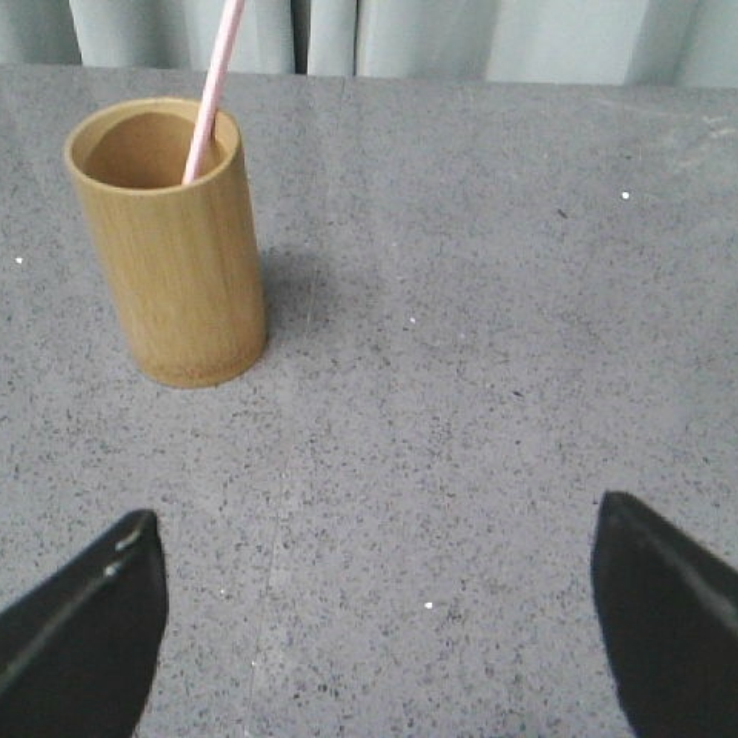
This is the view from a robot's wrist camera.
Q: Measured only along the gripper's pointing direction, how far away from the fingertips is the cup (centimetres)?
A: About 23.4 centimeters.
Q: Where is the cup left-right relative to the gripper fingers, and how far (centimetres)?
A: 9.3 centimeters left.
